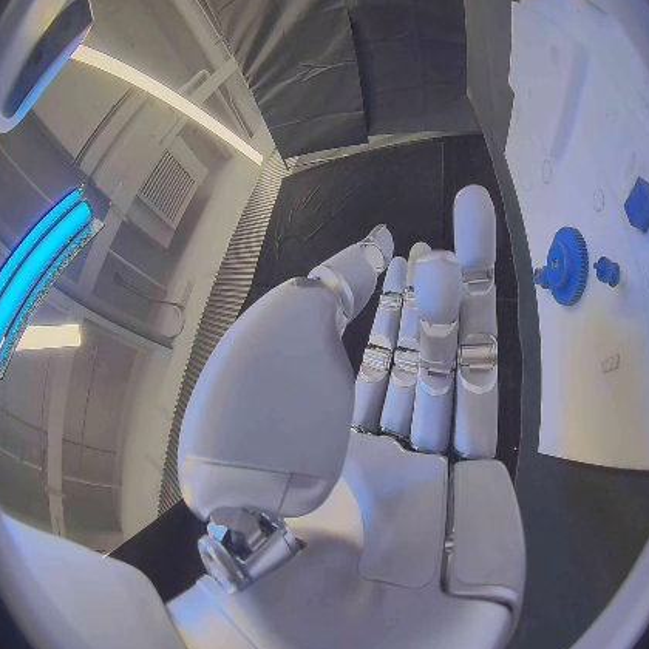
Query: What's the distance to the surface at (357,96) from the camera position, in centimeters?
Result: around 90.4 cm
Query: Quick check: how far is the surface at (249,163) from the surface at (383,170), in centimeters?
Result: around 140.7 cm
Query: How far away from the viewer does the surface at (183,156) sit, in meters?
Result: around 1.457 m
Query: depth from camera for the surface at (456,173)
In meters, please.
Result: around 0.766 m
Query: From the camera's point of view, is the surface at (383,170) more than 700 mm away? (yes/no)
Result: yes
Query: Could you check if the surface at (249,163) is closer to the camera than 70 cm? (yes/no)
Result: no
